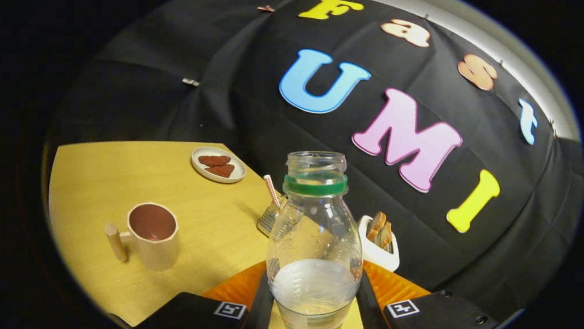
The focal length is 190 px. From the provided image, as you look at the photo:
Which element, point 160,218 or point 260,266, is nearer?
point 260,266

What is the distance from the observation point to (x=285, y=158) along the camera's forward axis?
2.396 ft

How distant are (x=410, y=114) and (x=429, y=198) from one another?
1.129 feet

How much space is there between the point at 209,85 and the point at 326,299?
1.105 metres

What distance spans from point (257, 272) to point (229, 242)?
28.1cm

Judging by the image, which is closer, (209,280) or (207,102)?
(209,280)

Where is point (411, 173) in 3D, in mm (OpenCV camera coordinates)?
(399, 26, 532)

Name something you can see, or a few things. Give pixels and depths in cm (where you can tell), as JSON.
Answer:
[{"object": "bottle", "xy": [314, 246], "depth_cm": 8.4}, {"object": "tabletop", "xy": [106, 177]}]

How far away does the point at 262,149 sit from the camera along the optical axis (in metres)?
0.776

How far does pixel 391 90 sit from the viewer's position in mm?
547

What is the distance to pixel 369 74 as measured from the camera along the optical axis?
1.888 feet

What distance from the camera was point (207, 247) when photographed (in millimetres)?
303

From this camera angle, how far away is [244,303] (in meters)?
0.069

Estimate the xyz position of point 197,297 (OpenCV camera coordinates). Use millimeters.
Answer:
(-53, 74, 62)

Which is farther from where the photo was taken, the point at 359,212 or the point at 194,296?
the point at 359,212

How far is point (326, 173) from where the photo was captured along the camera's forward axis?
0.084 metres

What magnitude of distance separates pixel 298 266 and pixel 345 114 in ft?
2.059

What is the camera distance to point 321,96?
0.655 m
